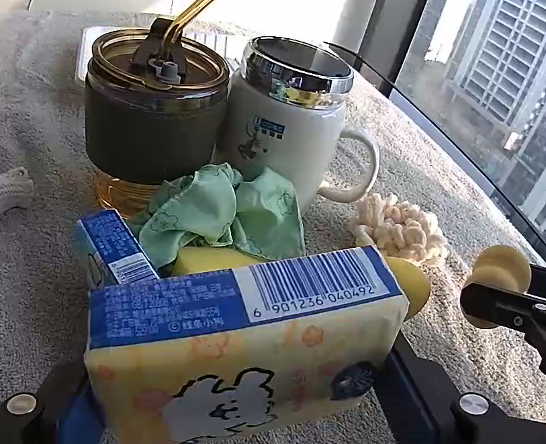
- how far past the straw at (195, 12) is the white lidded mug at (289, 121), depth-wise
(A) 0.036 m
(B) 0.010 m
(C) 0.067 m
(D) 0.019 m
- A
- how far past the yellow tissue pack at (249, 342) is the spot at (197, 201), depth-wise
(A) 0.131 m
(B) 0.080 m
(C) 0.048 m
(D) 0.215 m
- A
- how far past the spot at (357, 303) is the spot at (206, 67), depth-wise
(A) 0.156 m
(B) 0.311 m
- A
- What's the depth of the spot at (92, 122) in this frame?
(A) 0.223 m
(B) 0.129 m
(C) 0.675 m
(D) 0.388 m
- A
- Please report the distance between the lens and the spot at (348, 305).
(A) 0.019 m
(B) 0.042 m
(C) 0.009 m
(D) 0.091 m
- D
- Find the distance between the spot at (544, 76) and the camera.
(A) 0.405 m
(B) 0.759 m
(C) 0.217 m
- B
